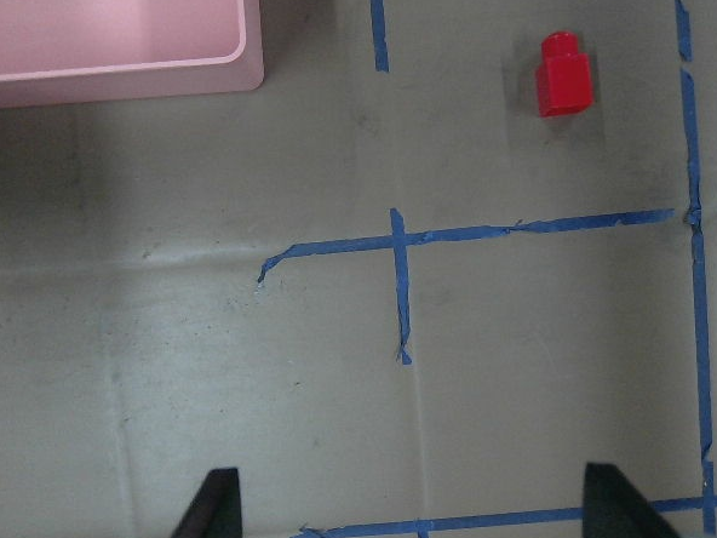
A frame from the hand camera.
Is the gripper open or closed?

It is open.

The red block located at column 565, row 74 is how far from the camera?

Looks like 41.4 cm.

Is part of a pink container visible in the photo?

Yes, it is.

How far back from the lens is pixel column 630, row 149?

The camera is 44.7 cm from pixel column 630, row 149.

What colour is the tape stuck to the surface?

Blue.

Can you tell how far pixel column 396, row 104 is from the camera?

Roughly 45.1 cm from the viewpoint.

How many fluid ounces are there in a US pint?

There are 16 US fluid ounces in a US pint.

